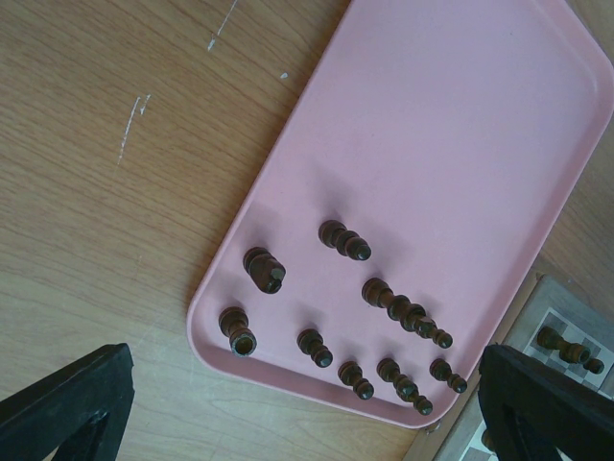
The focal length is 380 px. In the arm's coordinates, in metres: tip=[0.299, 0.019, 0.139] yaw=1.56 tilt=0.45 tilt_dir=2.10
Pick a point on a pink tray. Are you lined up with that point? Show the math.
Pink tray: at (446, 125)
Where the gripper would land: (224, 257)
Gap right in the image ≈ 0.149 m
Gap up in the image ≈ 0.072 m
Image right, in the arm's axes = (cos(yaw), sin(yaw)) = (cos(1.56), sin(1.56)) = (0.011, 1.000)
Image up, in the arm's axes = (-sin(yaw), cos(yaw)) = (-1.000, 0.011)
Move = gap right * image right + gap up * image up = 0.149 * (0.011, 1.000) + 0.072 * (-1.000, 0.011) = (-0.070, 0.150) m
Goal = tip + move = (0.299, 0.019) + (-0.070, 0.150) = (0.229, 0.169) m
Distance to move = sqrt((-0.070)^2 + 0.150^2) = 0.166 m
Lined up (within 0.02 m)? 0.166 >= 0.02, so no
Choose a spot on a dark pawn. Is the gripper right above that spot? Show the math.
Dark pawn: at (310, 341)
Where the gripper would land: (224, 257)
Gap right in the image ≈ 0.051 m
Gap up in the image ≈ -0.060 m
Image right, in the arm's axes = (cos(yaw), sin(yaw)) = (cos(1.56), sin(1.56)) = (0.011, 1.000)
Image up, in the arm's axes = (-sin(yaw), cos(yaw)) = (-1.000, 0.011)
Move = gap right * image right + gap up * image up = 0.051 * (0.011, 1.000) + (-0.060) * (-1.000, 0.011) = (0.061, 0.050) m
Goal = tip + move = (0.299, 0.019) + (0.061, 0.050) = (0.360, 0.069) m
Distance to move = sqrt(0.061^2 + 0.050^2) = 0.079 m
Lined up (within 0.02 m)? 0.079 >= 0.02, so no
